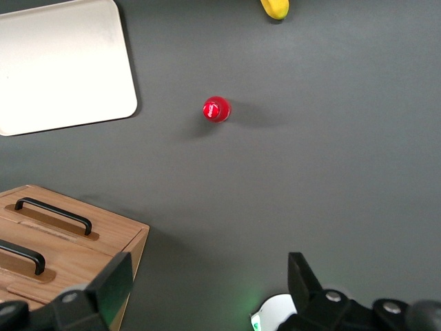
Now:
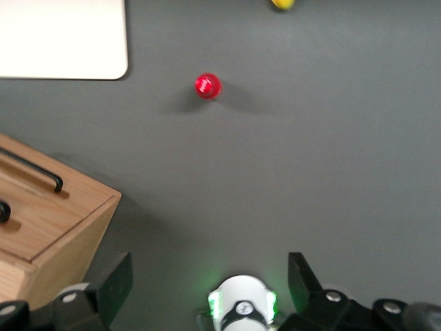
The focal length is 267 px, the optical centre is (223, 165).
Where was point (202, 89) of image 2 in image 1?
[209, 115]
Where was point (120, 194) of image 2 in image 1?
[147, 226]
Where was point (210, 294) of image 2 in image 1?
[252, 316]
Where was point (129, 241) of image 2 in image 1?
[163, 272]
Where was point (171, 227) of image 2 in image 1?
[202, 253]
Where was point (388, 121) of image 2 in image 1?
[412, 110]
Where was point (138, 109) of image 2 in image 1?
[153, 141]
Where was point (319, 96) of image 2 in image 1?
[332, 97]
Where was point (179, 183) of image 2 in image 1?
[204, 208]
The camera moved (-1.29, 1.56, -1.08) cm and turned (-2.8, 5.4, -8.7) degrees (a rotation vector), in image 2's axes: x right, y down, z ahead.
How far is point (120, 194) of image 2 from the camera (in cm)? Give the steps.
Same point in image 1: (147, 226)
Lens distortion: small
Corrected for the turn = (147, 226) rotated by (2.8, -5.4, 8.7) degrees = (112, 200)
Disparity in x = 112 − 120 = -8 px, too small to triangulate
Depth by eye ≈ 69.1 cm
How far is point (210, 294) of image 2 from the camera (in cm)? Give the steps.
Same point in image 1: (252, 316)
Lens distortion: small
Corrected for the turn = (252, 316) rotated by (2.8, -5.4, 8.7) degrees = (205, 300)
Disparity in y = 300 − 294 = 6 px, too small to triangulate
Depth by eye ≈ 75.9 cm
